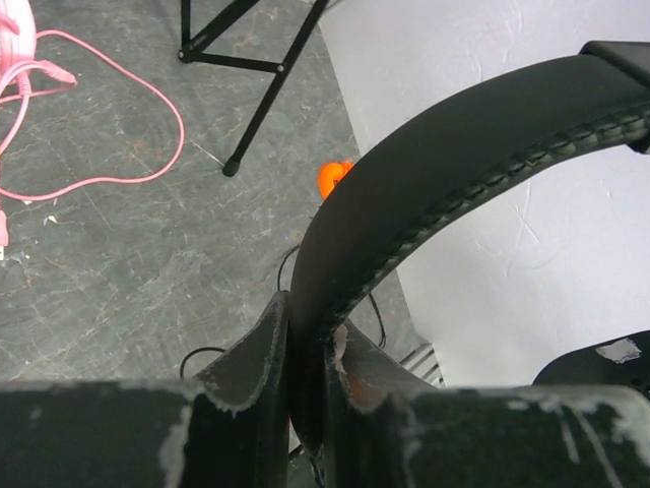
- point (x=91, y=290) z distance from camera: 40.9 cm
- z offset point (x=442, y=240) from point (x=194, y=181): 29.6 cm
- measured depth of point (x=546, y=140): 7.4 cm
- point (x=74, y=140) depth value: 43.0 cm
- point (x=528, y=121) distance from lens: 7.7 cm
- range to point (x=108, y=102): 46.8 cm
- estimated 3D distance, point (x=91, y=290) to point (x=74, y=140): 15.2 cm
